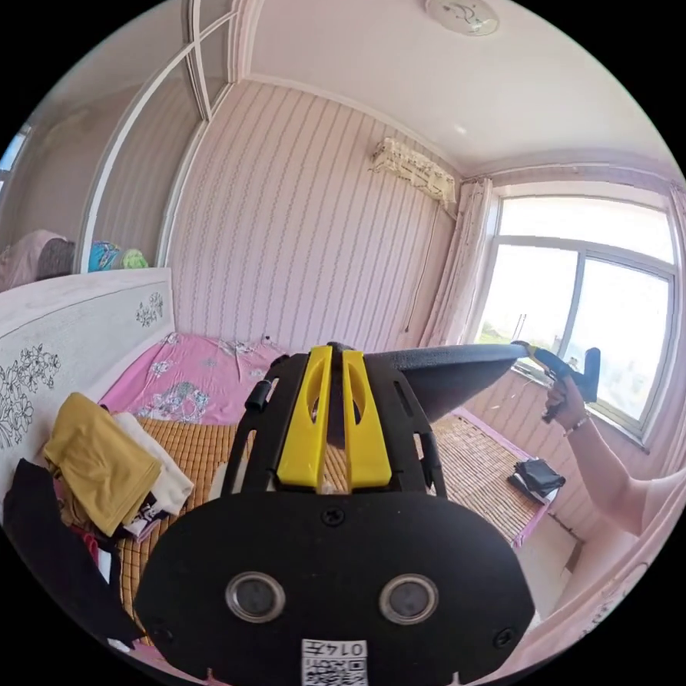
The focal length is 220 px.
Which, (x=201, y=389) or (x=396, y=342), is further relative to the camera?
(x=396, y=342)

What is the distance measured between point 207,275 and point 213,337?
53.1 centimetres

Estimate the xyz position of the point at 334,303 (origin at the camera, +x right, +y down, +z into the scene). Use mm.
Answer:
(-78, -368, 1973)

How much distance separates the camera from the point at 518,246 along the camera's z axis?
5.779ft

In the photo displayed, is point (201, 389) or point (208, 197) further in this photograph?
point (208, 197)

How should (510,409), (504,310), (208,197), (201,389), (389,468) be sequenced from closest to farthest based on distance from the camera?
(389,468) → (201,389) → (208,197) → (510,409) → (504,310)

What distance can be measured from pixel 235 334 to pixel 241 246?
0.734m

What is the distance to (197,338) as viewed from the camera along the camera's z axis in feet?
5.126

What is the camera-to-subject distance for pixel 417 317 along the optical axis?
2.398 meters

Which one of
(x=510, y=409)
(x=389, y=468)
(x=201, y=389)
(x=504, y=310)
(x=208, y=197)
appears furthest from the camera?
(x=504, y=310)

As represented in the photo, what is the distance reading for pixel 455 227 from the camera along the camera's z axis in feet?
6.662

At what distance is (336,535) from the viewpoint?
41mm

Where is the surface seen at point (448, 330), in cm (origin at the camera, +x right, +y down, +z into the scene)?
(112.9, -13.3, 216.1)

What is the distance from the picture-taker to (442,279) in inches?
86.93

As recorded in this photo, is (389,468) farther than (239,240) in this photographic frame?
No

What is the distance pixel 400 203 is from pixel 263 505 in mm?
2294

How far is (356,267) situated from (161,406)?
5.851ft

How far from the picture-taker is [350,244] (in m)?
1.796

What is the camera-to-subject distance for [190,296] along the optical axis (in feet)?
4.821

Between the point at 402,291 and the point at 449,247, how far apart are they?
0.805 meters

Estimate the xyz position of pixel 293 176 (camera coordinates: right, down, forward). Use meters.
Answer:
(-0.391, -1.327, 1.399)

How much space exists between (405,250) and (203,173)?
1936mm

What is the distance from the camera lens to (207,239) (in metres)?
1.357
